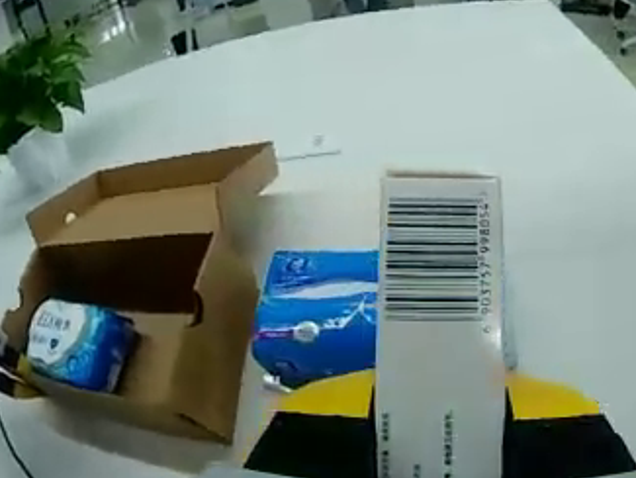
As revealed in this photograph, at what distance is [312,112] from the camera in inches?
24.69

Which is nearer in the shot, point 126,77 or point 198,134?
point 198,134

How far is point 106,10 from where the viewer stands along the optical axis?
4.863 m

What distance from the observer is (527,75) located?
0.547 metres

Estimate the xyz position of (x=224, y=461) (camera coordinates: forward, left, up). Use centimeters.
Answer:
(29.6, 8.6, -17.8)

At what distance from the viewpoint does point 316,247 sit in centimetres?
42.4

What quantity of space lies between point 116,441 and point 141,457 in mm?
39

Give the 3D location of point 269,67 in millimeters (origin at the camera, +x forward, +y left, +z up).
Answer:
(827, 118, 355)

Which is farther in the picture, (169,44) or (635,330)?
(169,44)

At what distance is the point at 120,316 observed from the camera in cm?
38.6

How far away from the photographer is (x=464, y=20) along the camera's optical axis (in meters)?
0.767

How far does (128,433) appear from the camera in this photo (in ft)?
1.101

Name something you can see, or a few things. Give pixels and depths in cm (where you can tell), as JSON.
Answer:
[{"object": "open shoe box", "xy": [171, 359]}, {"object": "white table", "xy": [552, 143], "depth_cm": 42.6}, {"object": "tall white carton", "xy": [439, 398], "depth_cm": 8.3}, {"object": "potted plant", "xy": [20, 95]}]

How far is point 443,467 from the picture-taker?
7.9 centimetres

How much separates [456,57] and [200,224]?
0.536m

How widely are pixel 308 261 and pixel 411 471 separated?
25.1 centimetres

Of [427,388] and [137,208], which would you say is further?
[137,208]

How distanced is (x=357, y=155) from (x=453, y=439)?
45.9 centimetres
